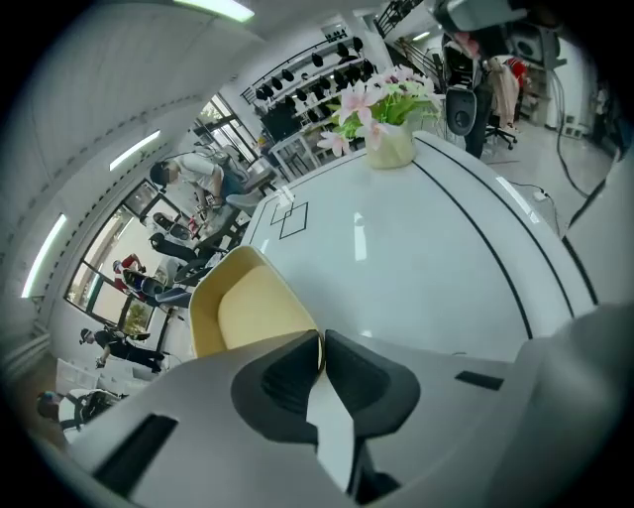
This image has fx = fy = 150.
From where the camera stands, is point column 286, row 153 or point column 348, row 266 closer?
point column 348, row 266

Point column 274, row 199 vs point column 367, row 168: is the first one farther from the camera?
yes

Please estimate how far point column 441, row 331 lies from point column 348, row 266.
approximately 138 mm

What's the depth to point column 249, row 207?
approximately 1084 mm

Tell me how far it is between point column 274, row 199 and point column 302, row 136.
approximately 2197 mm

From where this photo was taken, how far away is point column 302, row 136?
approximately 1942 mm

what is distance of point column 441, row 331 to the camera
approximately 113 mm

